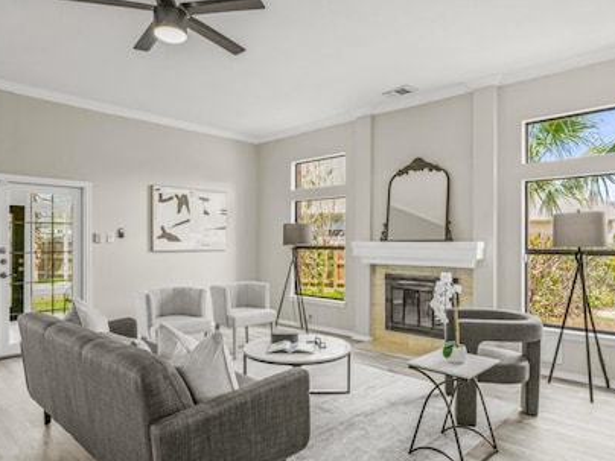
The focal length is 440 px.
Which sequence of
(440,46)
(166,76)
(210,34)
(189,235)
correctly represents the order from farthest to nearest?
1. (189,235)
2. (166,76)
3. (440,46)
4. (210,34)

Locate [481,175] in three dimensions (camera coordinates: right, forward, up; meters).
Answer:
(1.80, 4.54, 0.56)

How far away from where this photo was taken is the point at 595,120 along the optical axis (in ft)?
13.1

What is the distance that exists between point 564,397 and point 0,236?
560 cm

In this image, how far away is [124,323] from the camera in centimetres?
386

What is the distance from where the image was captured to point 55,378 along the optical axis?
2552 mm

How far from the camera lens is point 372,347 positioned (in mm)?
5170

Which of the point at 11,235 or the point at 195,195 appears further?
the point at 195,195

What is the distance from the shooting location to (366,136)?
5.64m

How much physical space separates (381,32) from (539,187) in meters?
2.18

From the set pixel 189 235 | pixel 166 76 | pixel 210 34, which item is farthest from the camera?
pixel 189 235

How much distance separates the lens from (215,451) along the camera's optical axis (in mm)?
1909

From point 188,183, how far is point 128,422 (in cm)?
473

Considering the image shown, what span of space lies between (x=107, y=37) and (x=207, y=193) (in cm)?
298

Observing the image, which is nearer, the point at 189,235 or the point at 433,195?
the point at 433,195

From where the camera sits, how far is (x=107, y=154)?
555cm

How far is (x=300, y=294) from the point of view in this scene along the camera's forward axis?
6.09 meters

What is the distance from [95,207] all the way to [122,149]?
2.67ft

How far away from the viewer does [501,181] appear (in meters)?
4.49

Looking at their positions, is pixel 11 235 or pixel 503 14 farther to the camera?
pixel 11 235

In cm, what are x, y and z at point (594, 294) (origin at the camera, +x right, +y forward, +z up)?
(262, 396, -58)

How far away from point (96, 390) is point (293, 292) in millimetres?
4602

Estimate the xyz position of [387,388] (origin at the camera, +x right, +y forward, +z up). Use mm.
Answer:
(697, 3812, -1373)
